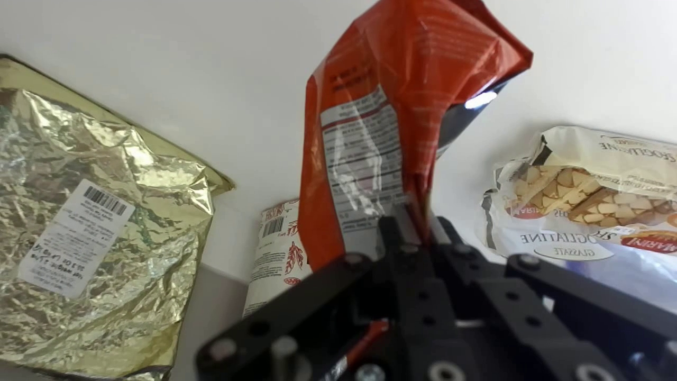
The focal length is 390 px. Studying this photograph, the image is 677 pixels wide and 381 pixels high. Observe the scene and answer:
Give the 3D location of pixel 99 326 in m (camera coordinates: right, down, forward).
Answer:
(-0.242, 0.138, 0.393)

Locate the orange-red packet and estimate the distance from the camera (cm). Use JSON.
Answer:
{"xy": [365, 133], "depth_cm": 16.9}

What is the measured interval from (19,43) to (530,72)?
48.0cm

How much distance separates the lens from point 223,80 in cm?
38.4

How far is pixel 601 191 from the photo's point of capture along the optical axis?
1.280ft

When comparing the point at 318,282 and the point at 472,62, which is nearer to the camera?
the point at 318,282

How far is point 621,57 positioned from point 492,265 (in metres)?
0.291

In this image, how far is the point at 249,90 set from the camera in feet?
1.276

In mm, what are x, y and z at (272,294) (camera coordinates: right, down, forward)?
(-77, 122, 456)

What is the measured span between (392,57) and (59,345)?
0.406 meters

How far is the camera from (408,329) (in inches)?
3.38

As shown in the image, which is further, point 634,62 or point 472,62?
point 634,62

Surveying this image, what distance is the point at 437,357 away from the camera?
7.5 cm

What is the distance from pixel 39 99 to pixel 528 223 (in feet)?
1.745

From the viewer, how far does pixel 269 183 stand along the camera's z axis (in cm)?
51.3

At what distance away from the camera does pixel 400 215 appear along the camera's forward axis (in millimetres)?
155

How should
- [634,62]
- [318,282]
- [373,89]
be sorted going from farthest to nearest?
[634,62] → [373,89] → [318,282]

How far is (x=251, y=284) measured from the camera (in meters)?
0.492
